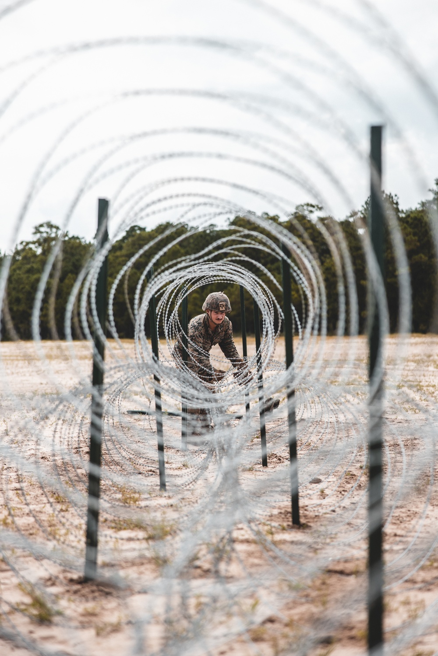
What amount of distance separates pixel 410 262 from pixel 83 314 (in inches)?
1211

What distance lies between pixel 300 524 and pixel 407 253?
2875cm

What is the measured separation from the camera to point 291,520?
3.97m

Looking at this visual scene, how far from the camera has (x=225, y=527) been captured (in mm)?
3576

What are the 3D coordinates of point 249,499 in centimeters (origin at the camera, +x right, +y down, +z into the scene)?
(22, 128, 389)

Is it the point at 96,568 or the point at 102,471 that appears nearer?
the point at 96,568

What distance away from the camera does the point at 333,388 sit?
2900 mm

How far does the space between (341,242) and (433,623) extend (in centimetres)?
195

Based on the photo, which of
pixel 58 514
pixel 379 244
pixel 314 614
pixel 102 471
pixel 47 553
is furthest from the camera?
pixel 102 471

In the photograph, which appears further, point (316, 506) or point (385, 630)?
point (316, 506)

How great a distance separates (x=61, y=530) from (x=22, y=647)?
1.43 m

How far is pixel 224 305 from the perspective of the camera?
6.56m

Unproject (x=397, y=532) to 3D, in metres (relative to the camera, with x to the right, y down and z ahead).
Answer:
(1.28, 1.46, 3.74)

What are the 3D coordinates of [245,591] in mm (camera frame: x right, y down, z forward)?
(144, 1453, 2891)

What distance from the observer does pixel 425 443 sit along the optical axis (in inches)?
253

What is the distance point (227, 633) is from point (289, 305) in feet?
7.31

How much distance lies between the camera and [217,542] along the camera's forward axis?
135 inches

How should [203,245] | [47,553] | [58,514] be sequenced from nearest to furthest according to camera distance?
1. [47,553]
2. [58,514]
3. [203,245]

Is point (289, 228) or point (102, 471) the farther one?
point (289, 228)

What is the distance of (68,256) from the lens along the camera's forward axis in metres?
36.8

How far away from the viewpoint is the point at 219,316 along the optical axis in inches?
261

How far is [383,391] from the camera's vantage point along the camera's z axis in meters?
2.20

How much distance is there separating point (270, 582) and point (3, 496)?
2.76 m
